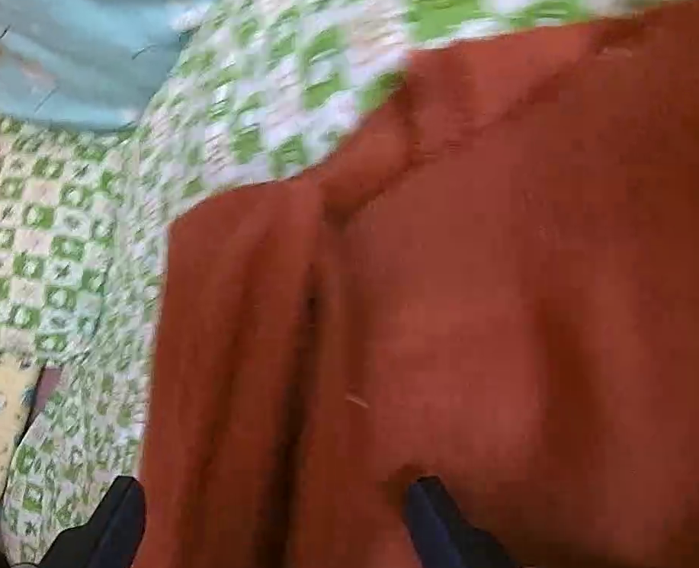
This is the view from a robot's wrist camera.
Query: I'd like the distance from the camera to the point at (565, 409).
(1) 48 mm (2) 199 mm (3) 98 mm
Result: (3) 98 mm
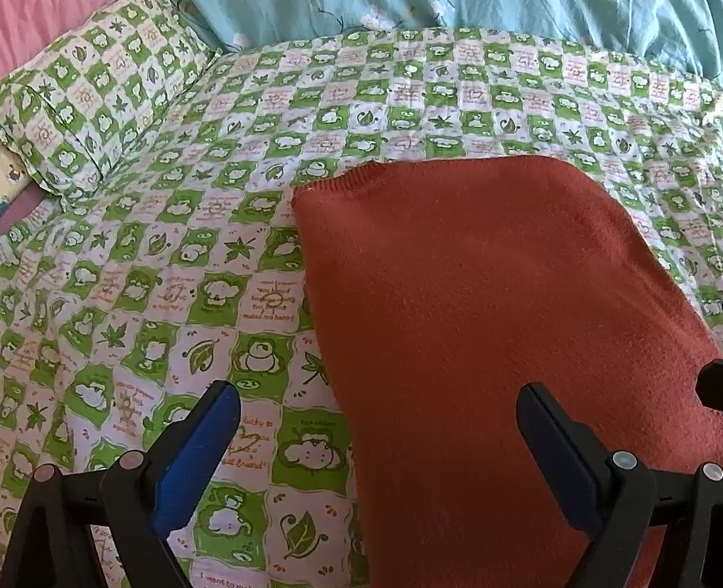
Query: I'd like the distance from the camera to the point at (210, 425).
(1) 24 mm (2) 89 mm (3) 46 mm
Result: (2) 89 mm
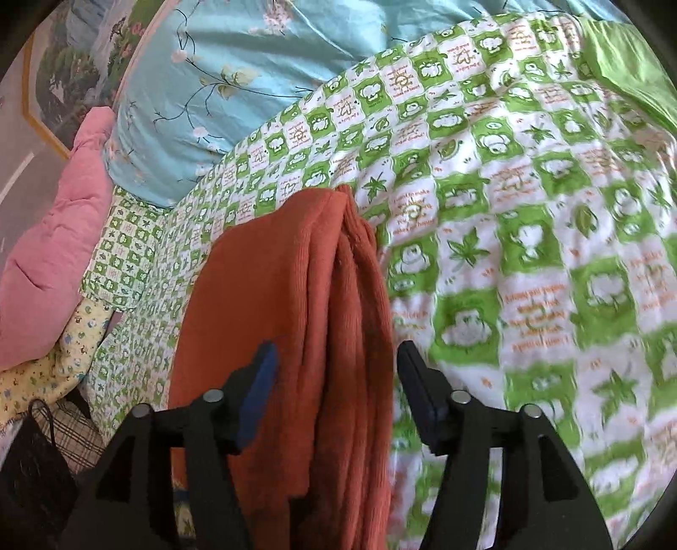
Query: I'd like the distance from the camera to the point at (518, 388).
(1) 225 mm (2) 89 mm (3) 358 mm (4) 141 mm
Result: (2) 89 mm
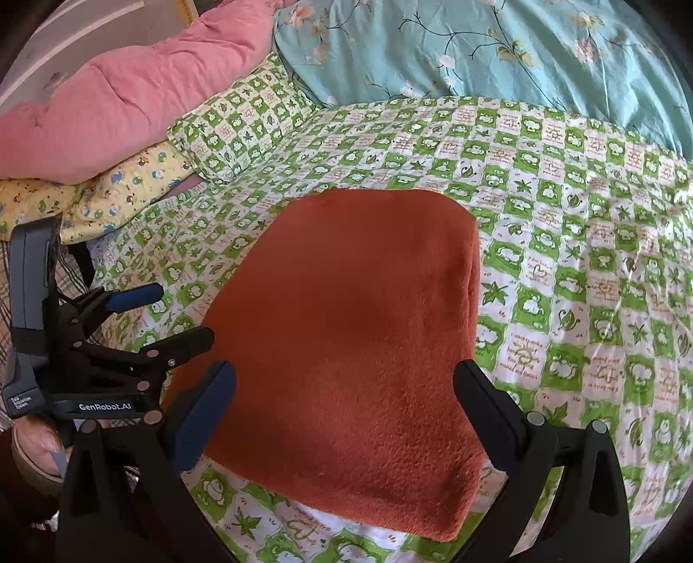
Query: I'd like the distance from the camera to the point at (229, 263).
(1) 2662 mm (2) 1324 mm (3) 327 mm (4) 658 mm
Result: (3) 327 mm
